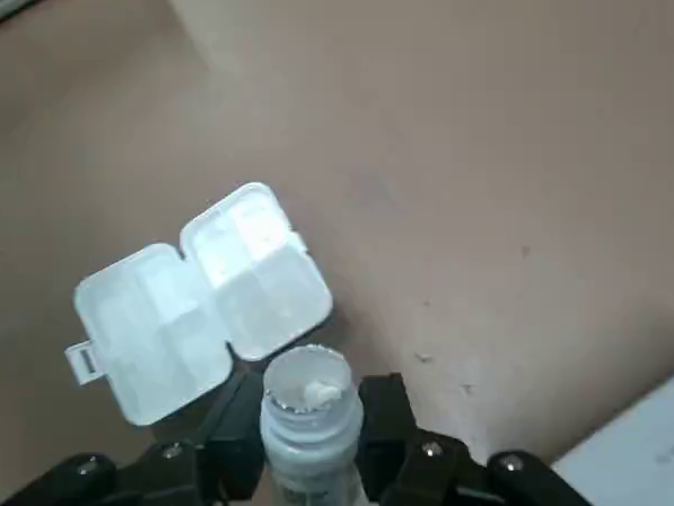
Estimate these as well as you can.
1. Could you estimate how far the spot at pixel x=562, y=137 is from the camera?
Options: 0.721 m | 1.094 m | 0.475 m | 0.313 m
0.313 m
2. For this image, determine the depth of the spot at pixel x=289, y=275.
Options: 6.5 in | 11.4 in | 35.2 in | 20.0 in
11.4 in
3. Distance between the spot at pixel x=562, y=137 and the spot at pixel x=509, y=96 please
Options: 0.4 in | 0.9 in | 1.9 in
1.9 in
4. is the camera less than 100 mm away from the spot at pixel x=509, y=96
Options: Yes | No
No
